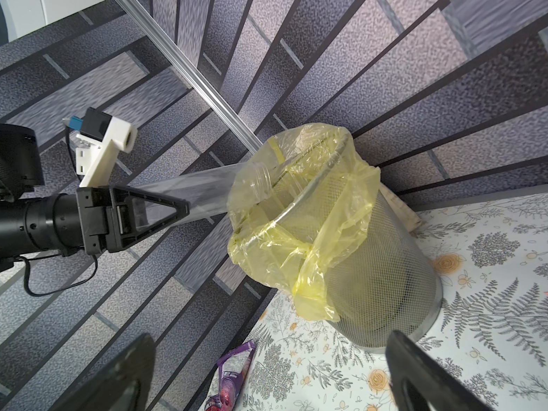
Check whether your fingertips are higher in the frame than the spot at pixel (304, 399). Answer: Yes
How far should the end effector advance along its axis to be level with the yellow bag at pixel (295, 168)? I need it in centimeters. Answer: About 38.0 centimeters
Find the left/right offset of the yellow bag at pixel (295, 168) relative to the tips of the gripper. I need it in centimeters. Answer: 5.1 centimeters to the right
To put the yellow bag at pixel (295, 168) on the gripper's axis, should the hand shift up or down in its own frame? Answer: Down
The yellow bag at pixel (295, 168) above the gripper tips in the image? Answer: Yes
